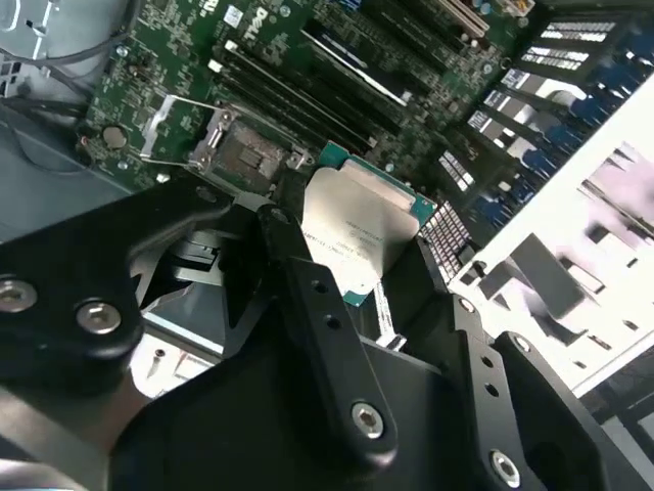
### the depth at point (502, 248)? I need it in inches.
10.0 in

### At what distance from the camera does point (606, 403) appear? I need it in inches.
56.6 in

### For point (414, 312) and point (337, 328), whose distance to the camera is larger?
point (414, 312)

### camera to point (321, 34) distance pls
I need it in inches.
10.7 in

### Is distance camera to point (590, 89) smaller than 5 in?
no

